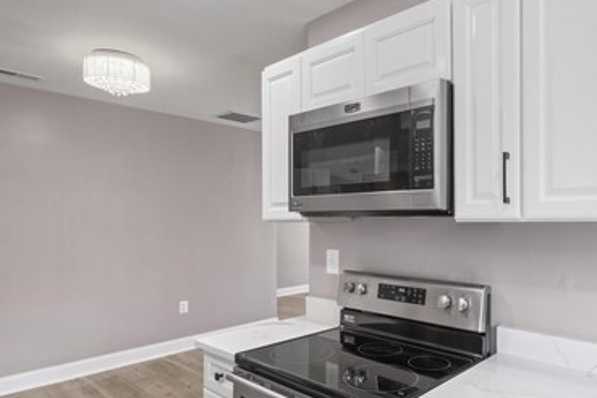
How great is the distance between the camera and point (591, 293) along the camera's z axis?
49.2 inches

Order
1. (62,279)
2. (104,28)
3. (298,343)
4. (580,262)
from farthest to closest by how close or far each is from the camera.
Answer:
1. (62,279)
2. (104,28)
3. (298,343)
4. (580,262)

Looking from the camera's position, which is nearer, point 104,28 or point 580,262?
point 580,262

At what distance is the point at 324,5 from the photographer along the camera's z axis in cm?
229

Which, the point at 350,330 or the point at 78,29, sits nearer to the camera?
the point at 350,330

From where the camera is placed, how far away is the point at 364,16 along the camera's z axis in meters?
2.17

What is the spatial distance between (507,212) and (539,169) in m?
0.16

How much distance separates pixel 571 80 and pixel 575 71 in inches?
0.9

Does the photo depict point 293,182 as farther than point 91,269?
No

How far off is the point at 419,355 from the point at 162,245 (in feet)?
11.7

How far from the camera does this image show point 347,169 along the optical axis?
1.62 metres

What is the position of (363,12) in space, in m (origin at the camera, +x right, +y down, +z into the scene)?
(0.35, -0.95, 2.19)

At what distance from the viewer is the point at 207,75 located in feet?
11.5

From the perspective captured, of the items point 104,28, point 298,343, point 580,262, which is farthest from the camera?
point 104,28

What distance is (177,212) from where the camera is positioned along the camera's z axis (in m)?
4.74

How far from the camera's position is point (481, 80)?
129cm

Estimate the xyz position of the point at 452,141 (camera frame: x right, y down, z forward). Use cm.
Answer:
(52, -19, 137)

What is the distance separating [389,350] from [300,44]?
2007 millimetres

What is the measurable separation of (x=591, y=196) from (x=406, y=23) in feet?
2.92

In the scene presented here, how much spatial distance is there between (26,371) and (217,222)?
2057 mm

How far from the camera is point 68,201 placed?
416 cm

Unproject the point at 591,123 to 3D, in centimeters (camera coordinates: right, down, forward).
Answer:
(79, -21, 103)

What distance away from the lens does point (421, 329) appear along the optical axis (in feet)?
5.32
